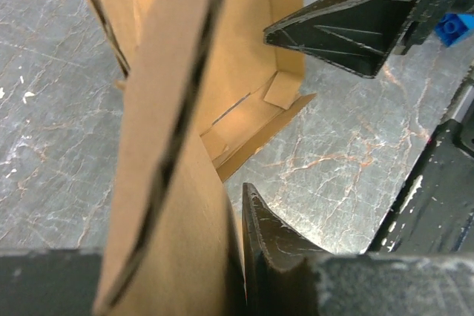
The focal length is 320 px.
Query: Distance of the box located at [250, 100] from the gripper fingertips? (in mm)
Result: roughly 178 mm
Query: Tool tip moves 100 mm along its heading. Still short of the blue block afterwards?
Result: yep
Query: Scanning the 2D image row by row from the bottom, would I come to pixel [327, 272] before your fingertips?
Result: yep
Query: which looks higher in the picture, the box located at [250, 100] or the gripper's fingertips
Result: the box located at [250, 100]
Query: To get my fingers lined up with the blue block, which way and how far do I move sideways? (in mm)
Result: right 246 mm
